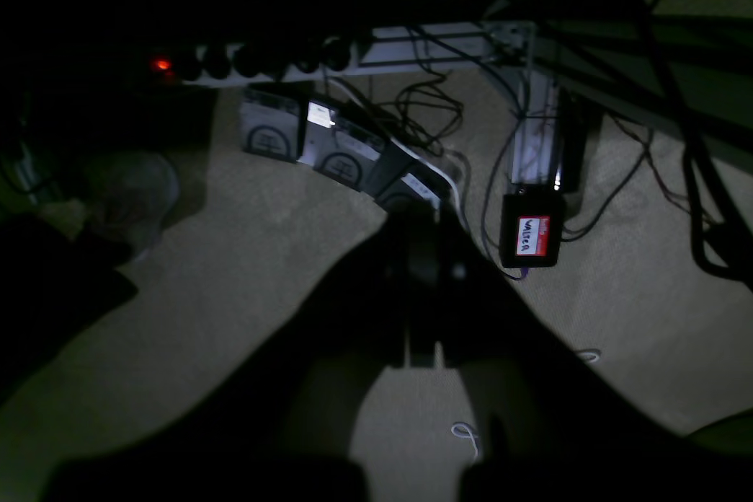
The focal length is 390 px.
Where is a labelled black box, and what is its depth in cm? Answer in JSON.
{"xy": [534, 232], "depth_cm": 62.4}
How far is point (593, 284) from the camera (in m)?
0.819
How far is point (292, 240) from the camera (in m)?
0.767
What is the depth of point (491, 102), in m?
0.633
